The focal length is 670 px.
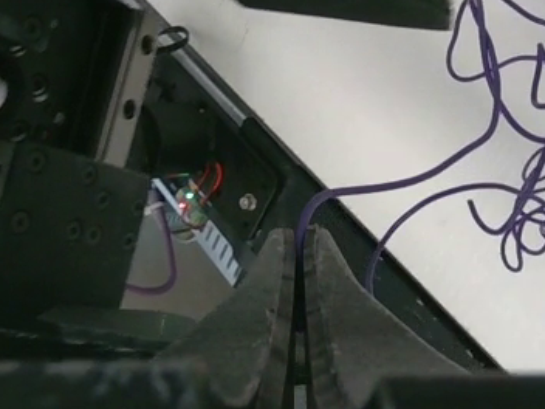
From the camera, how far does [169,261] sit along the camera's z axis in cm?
59.8

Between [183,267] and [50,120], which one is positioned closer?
[50,120]

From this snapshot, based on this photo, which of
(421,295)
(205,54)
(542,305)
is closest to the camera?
(542,305)

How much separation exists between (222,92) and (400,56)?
17.9 cm

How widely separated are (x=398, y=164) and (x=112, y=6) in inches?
10.92

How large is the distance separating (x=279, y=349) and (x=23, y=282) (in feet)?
0.331

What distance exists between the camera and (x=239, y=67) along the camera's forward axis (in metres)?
0.535

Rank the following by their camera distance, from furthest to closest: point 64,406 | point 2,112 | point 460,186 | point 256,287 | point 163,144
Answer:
point 163,144 → point 460,186 → point 2,112 → point 256,287 → point 64,406

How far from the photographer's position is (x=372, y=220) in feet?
1.503

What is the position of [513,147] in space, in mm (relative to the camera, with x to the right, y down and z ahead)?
(140, -33, 379)

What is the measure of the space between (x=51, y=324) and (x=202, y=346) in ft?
0.244

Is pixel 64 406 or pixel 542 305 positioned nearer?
pixel 64 406

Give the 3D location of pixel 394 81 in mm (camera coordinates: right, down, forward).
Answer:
(80, -81, 431)

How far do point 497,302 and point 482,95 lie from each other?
0.124 meters

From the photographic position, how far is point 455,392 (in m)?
0.033

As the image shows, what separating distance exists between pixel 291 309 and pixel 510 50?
320mm

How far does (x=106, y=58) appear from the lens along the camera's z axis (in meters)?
0.194

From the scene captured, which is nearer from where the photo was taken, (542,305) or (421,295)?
(542,305)

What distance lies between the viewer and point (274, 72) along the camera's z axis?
19.98 inches

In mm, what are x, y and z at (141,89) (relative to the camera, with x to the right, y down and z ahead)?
(-38, -34, 198)

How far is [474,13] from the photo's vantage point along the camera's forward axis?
385 mm

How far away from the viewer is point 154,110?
1.736ft

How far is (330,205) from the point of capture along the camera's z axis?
0.484m
